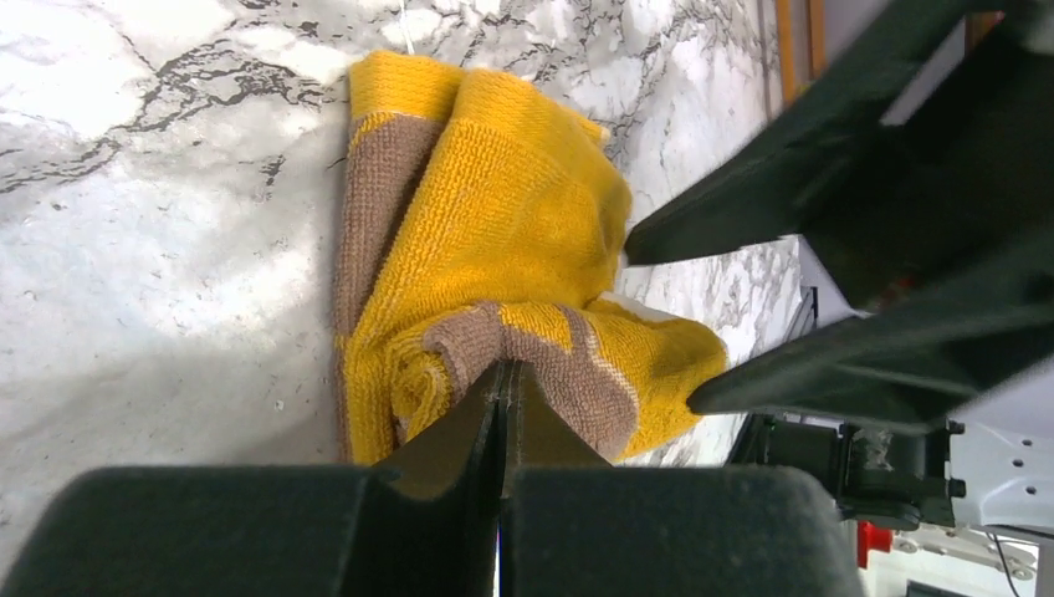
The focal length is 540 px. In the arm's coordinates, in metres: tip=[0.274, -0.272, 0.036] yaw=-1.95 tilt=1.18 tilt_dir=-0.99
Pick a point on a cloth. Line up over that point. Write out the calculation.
Cloth: pixel (489, 198)
Where the gripper would land: (435, 364)
Offset right in the image ~ -0.008 m (measured parallel to the ground, though from here the point appears right of the landing spot)
Offset up in the image ~ 0.046 m
Image right, in the arm's axes = (cos(yaw), sin(yaw)) = (cos(-1.95), sin(-1.95)) = (-0.370, -0.929)
Image up, in the arm's axes = (-sin(yaw), cos(yaw)) = (0.929, -0.370)
Move = offset right * image right + offset up * image up = -0.008 * (-0.370, -0.929) + 0.046 * (0.929, -0.370) = (0.046, -0.010) m
Goal = tip + move = (0.274, -0.272) + (0.046, -0.010) = (0.320, -0.282) m
Distance to move = sqrt(0.046**2 + (-0.010)**2) = 0.047 m
Lined up already (within 0.02 m)? 0.047 >= 0.02, so no
